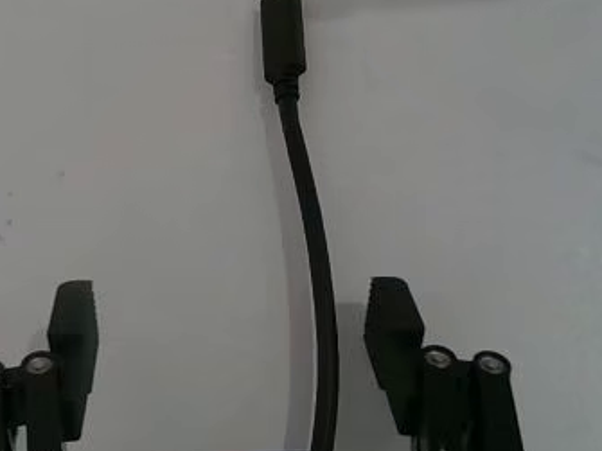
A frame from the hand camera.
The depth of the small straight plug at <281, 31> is 19.8 centimetres.
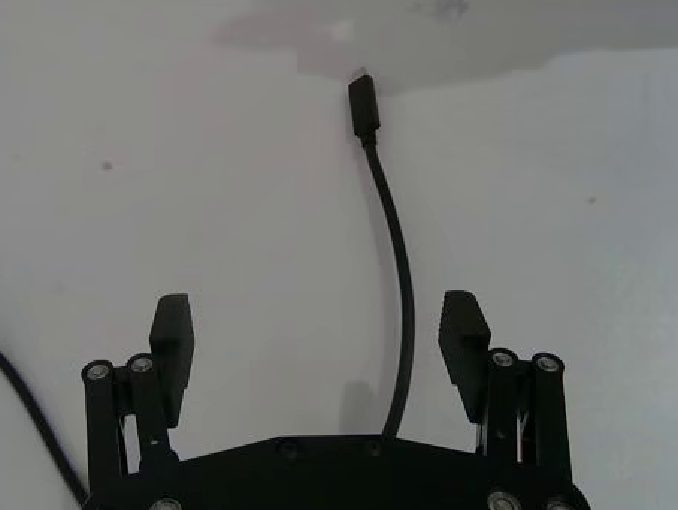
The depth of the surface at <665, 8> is 29.6 centimetres.
